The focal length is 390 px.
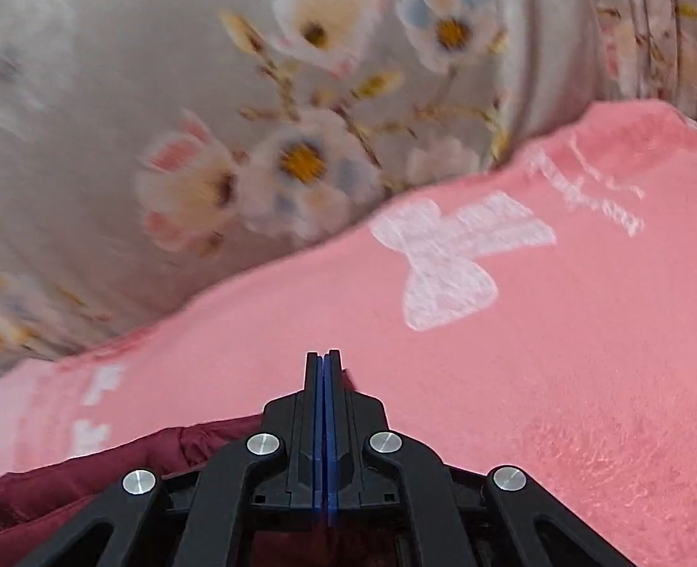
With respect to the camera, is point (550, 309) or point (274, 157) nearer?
point (550, 309)

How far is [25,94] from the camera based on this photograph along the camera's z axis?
36.4cm

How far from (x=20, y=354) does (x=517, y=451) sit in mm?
891

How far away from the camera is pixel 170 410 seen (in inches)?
18.74

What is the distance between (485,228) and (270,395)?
34.5 centimetres

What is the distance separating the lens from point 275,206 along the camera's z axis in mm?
592

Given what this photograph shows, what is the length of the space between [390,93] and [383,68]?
0.132ft

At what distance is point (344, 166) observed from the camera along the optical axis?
0.582m

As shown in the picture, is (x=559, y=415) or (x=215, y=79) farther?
(x=215, y=79)

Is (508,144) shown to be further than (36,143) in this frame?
Yes

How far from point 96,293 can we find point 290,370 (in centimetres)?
40.7

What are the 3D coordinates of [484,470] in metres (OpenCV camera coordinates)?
(0.099, 0.135, 0.251)

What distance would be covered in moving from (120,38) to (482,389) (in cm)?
57.5

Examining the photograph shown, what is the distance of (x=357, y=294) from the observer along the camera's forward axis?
501 millimetres

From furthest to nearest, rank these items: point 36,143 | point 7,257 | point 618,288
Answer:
1. point 7,257
2. point 36,143
3. point 618,288

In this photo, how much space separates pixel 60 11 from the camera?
320 mm

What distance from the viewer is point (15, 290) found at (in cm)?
53.7

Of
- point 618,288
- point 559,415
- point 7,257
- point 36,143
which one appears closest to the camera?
point 559,415

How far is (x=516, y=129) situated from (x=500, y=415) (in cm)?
47.5

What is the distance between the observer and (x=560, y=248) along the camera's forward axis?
40.1 cm

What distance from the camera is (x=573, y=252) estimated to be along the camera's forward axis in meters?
0.387

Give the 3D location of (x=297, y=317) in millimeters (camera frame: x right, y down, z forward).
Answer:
(-66, 44, 509)

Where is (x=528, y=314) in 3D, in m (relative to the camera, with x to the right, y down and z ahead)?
(0.174, 0.031, 0.353)
